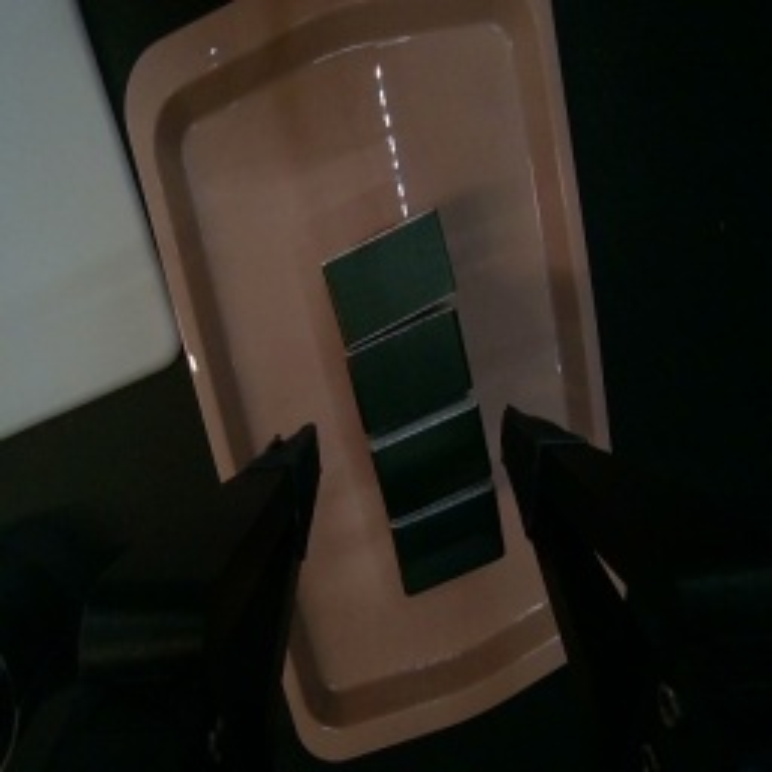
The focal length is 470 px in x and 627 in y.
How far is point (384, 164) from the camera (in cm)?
18.1
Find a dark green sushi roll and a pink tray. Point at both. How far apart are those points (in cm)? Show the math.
Dark green sushi roll: pixel (411, 363), depth ≈ 15.0 cm
Pink tray: pixel (242, 363), depth ≈ 18.4 cm
Offset across the image ≈ 6.4 cm
Depth offset = 18.4 − 15.0 = 3.4 cm
Distance = √(offset across the image² + depth offset²) = √(6.4² + 3.4²) = 7.2 cm
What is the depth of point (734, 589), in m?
0.072
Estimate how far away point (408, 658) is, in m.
0.213
